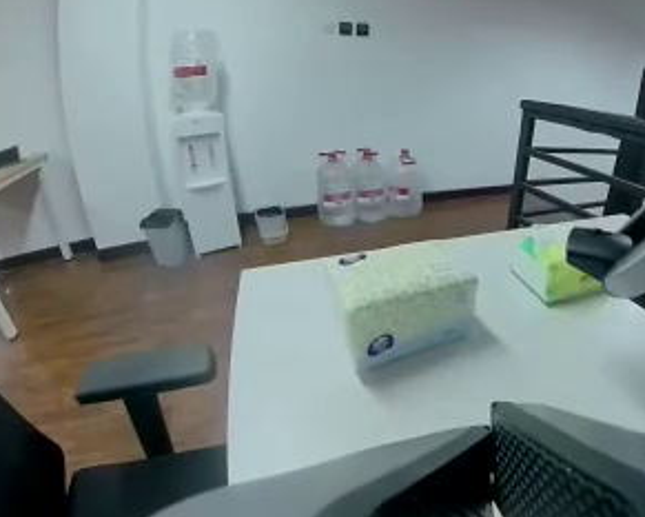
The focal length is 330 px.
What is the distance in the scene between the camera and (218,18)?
1.856 m

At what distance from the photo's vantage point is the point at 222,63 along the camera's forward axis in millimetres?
1981

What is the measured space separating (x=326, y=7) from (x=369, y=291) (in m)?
2.214

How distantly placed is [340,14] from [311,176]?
1.053 m

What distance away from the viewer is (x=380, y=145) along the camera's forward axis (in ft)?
7.468

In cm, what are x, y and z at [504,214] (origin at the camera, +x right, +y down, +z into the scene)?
(131.4, -34.1, 221.9)

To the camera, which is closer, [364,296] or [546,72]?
[364,296]

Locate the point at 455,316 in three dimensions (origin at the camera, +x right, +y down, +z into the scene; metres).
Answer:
(0.123, 0.057, 0.302)

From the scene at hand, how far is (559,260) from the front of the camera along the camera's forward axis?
1.074 feet

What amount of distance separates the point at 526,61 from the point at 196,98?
89.06 inches

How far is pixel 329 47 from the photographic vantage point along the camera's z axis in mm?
1977

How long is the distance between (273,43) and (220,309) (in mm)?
1531

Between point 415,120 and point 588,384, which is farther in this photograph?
point 415,120

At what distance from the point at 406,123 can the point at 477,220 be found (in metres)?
0.860

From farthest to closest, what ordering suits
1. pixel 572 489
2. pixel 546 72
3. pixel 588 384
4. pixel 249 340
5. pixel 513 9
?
pixel 546 72, pixel 513 9, pixel 249 340, pixel 588 384, pixel 572 489

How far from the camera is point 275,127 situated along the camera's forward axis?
218.2cm

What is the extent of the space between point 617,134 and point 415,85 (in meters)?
1.559

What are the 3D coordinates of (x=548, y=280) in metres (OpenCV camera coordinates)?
(0.261, 0.029, 0.333)

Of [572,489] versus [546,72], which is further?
[546,72]

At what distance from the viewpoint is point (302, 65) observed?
2.022 m

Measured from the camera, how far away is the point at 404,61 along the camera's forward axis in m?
2.023

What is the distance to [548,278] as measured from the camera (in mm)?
332

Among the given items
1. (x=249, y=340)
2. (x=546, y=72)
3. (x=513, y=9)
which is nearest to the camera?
(x=249, y=340)
